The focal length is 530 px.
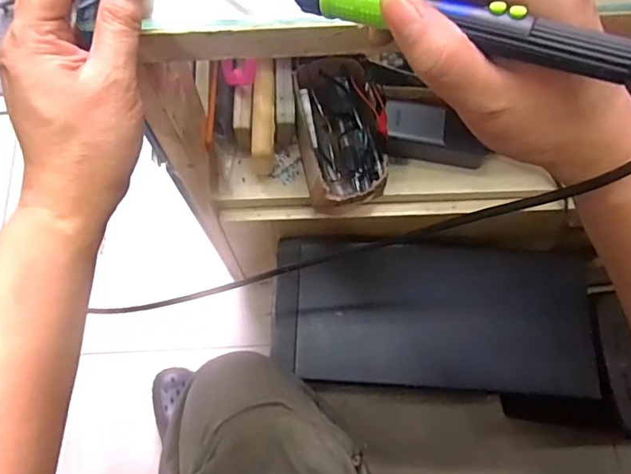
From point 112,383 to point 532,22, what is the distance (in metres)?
1.104

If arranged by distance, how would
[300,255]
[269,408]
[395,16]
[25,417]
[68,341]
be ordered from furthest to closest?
[300,255] → [269,408] → [68,341] → [25,417] → [395,16]

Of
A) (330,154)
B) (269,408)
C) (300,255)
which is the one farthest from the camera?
(300,255)

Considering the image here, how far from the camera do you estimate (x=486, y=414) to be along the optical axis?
1.122 meters

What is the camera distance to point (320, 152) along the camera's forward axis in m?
0.596

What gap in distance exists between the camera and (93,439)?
1.077 m

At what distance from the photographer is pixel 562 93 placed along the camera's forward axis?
22.6 cm

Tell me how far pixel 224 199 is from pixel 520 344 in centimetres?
43.9

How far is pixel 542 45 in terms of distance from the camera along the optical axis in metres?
0.204

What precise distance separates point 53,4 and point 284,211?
1.383 ft

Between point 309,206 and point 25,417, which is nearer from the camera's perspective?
point 25,417

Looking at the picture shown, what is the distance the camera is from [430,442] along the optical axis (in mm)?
1150

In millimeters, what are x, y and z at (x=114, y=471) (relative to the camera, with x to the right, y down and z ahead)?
(-395, 450, 1072)

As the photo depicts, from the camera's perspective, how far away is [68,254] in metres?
0.261

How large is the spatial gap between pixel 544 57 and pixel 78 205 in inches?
8.80

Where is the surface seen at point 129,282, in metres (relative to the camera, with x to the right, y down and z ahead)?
(-0.414, 0.096, 1.170)

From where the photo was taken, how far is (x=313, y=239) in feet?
2.379

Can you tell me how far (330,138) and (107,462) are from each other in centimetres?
84.0

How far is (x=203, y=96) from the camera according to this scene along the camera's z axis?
0.598m

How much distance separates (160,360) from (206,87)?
0.713m

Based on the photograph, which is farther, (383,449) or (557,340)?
(383,449)

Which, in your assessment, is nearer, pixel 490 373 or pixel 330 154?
pixel 330 154

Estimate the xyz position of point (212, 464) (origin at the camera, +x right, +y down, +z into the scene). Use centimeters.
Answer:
(-9.5, 20.3, 50.5)
